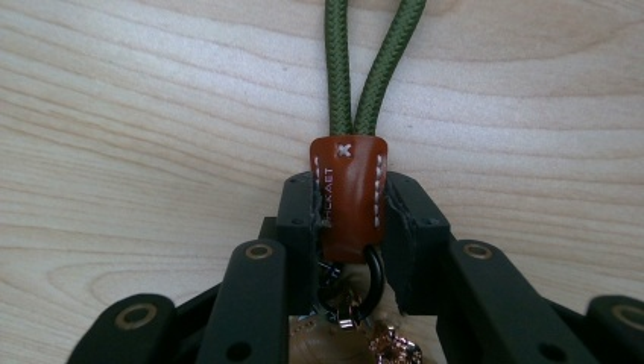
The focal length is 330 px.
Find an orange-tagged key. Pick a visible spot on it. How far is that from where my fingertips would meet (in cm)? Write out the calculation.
Where the fingertips would meet: at (347, 200), depth ~ 11.2 cm
Orange-tagged key: at (347, 155), depth ~ 8.6 cm
Forward = object depth - fingertip depth = 8.6 - 11.2 = -2.6 cm
Right of the fingertips ~ -0.2 cm
Down from the fingertips ~ -1.3 cm
Straight-line distance = sqrt(forward**2 + right**2 + down**2) = sqrt((-2.6)**2 + (-0.2)**2 + (-1.3)**2) = 2.9 cm
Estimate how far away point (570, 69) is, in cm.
10.9
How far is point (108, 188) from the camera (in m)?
0.114
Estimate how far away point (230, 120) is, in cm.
11.2
